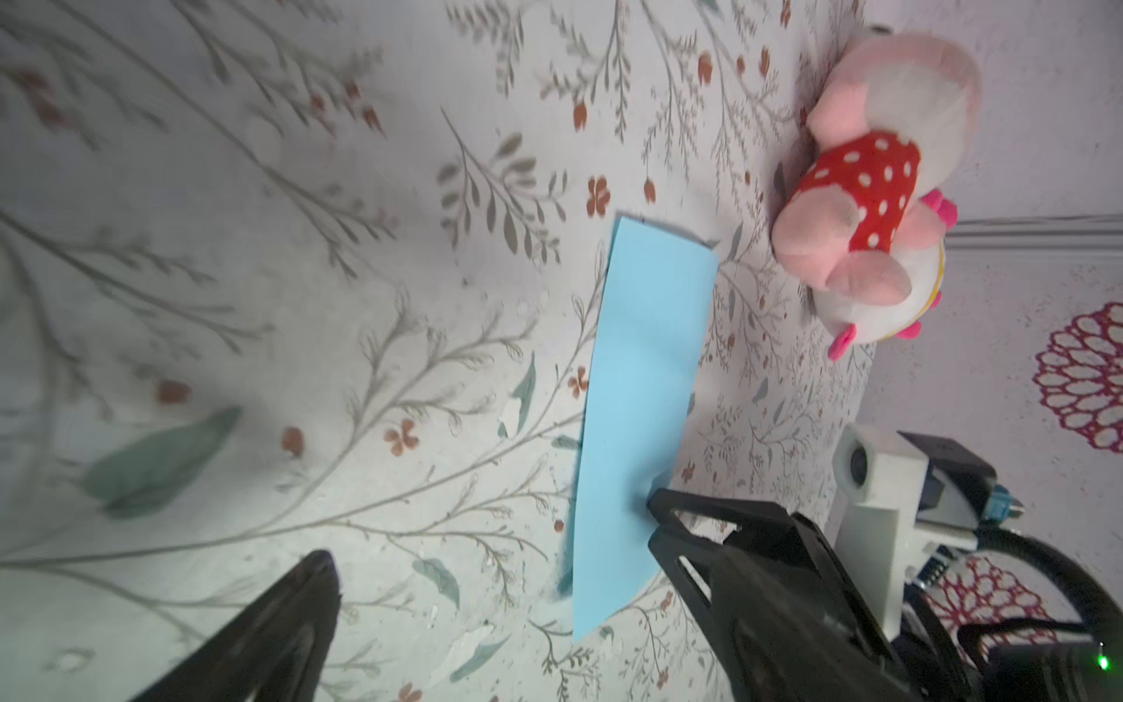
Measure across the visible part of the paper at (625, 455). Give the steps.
Actual span ≈ 22.0 cm
Edges: (591, 630), (669, 233)
Apparent span = √((669 − 591)² + (630 − 233)²) = 405 px
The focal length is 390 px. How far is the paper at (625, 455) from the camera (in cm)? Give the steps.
Distance from the camera = focal length × actual span / apparent span = 390 × 22.0 / 405 = 21.2 cm
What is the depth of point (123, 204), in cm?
8.4
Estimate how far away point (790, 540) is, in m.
0.23
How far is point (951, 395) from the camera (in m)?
0.62
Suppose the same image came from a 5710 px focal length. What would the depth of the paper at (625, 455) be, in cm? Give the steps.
Distance from the camera = focal length × actual span / apparent span = 5710 × 22.0 / 405 = 310.2 cm
